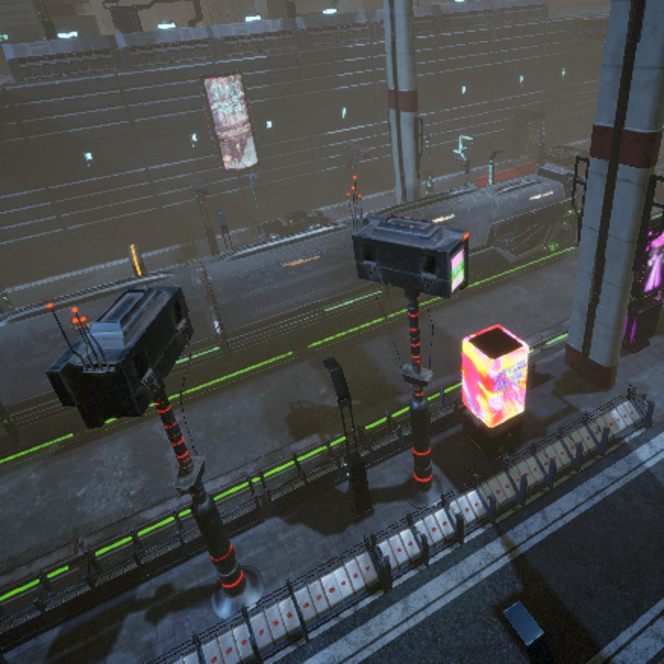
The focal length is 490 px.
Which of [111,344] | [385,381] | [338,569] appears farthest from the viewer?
[385,381]

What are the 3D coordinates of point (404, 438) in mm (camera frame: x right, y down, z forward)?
(2684, 3736, 17792)

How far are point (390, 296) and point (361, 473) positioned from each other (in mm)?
11802

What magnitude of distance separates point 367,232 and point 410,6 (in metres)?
17.2

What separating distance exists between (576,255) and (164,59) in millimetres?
30239

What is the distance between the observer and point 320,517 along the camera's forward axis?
54.3ft

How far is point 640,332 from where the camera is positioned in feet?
64.4

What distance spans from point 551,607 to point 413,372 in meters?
7.05

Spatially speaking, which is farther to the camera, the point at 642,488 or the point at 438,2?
the point at 438,2

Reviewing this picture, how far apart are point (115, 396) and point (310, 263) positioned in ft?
52.5

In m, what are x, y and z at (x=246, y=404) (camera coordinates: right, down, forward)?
(-3.74, 3.12, 23.20)

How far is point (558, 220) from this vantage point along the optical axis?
27143mm

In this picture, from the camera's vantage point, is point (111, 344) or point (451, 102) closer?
point (111, 344)

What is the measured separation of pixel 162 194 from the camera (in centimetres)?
3489

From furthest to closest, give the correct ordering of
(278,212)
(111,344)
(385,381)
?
(278,212) > (385,381) > (111,344)

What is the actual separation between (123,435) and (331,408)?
9012 millimetres

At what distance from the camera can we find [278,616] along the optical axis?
1376cm

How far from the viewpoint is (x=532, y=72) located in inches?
1632

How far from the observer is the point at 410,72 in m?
23.5

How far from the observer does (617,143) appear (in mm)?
13959

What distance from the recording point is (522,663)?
12.3 m

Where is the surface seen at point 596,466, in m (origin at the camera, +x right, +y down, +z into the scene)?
(9.02, 4.49, 16.19)
